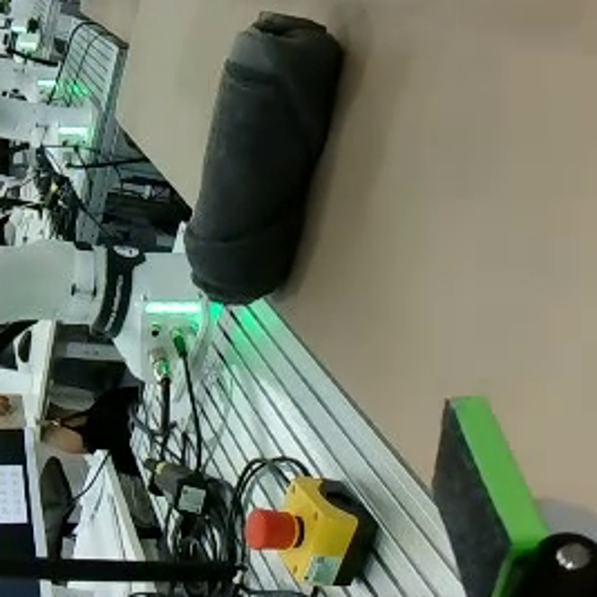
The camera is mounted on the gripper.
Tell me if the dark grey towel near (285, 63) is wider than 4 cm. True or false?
true

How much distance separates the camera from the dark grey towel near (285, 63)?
20.9 in.

